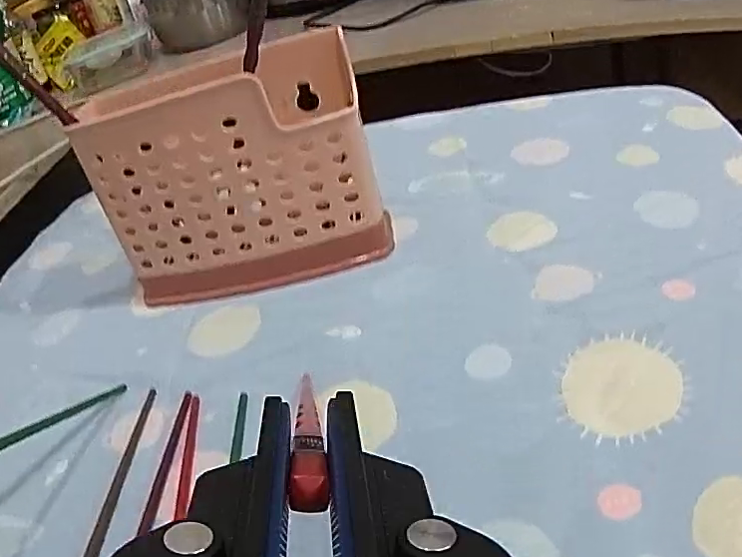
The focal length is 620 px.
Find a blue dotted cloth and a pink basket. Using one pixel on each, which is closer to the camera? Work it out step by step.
Blue dotted cloth: at (614, 343), depth ~ 29.0 cm
Pink basket: at (232, 182), depth ~ 38.5 cm
Depths: 29.0 < 38.5
Closer to the camera: blue dotted cloth
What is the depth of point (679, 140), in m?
0.43
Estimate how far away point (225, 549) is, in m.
0.07
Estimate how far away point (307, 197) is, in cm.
39.3
